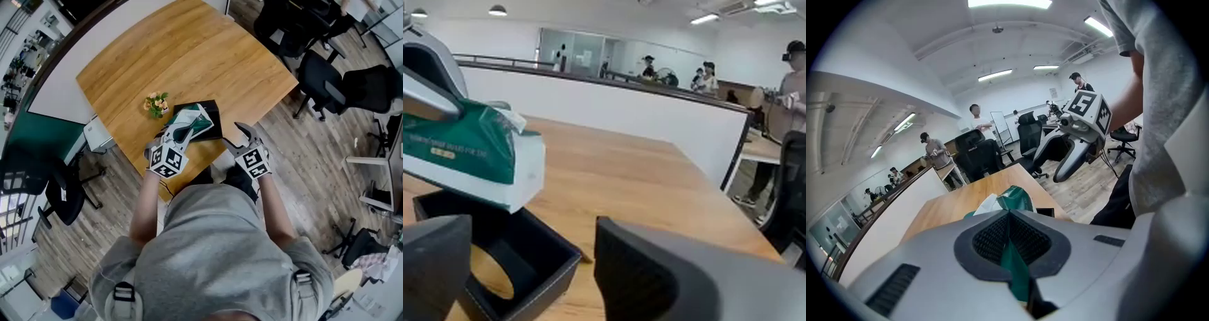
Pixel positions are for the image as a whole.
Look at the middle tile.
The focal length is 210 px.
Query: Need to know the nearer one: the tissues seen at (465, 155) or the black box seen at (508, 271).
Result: tissues
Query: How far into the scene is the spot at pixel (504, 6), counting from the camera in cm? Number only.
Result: 436.1
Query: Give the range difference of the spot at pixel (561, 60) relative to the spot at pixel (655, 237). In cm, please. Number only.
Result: 542.4
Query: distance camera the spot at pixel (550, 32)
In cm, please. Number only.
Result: 509.0
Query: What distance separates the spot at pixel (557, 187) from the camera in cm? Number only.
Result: 53.0
